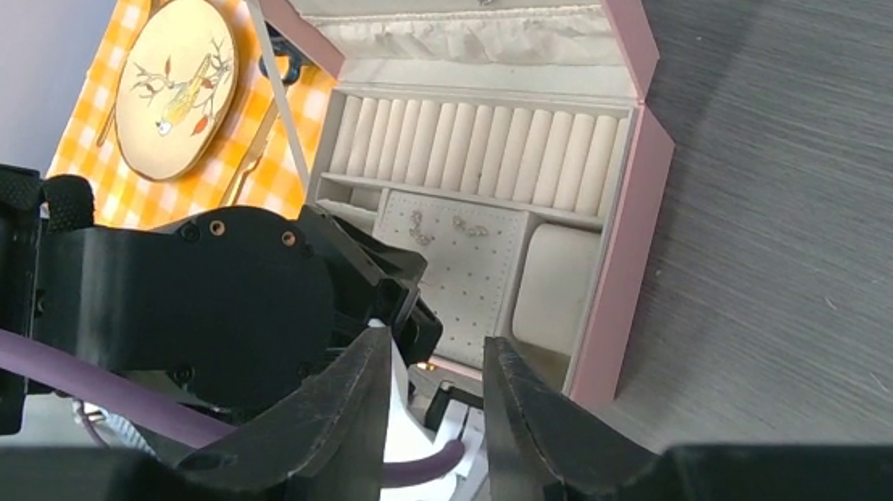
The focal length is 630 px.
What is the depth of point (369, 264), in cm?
27.6
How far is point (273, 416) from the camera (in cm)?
9.2
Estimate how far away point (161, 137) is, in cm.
67.4
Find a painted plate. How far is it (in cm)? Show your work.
Position in the image: (179, 74)
Edge pixels: (134, 169), (215, 8)
Size in pixels = √((215 − 134)² + (169 − 8)²) = 180 px
Actual size ≈ 19.2 cm
Distance from the camera = focal length × actual size ÷ size in pixels = 630 × 19.2 ÷ 180 = 67.2 cm
